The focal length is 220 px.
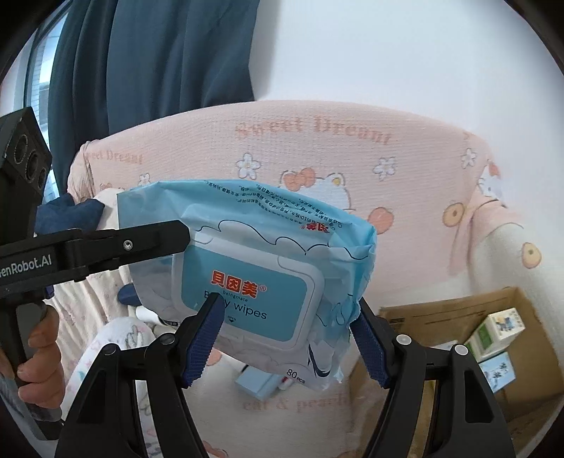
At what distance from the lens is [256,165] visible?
0.48 meters

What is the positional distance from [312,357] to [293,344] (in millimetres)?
14

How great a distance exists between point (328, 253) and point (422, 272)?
59.2cm

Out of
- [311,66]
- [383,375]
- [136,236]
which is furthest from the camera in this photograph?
[311,66]

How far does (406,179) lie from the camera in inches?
19.60

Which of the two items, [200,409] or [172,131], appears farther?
[172,131]

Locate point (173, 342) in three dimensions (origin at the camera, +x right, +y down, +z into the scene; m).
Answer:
(-0.043, 0.041, 0.071)

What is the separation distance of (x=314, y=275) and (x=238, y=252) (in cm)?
3.9

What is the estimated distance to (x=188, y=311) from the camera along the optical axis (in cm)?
12.6

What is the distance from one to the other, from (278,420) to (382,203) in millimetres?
543

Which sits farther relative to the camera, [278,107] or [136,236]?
[278,107]

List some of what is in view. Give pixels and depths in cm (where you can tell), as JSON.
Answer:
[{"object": "light-blue baby wipes pack", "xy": [247, 282], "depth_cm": 10.9}, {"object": "cardboard box", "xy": [458, 310]}]

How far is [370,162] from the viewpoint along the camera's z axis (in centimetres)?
48.7

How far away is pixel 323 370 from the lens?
0.355 feet

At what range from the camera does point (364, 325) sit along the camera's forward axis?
0.290ft

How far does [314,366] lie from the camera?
0.11 m

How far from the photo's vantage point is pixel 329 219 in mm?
95

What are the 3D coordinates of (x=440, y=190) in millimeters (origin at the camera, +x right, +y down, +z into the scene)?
(463, -137, 497)
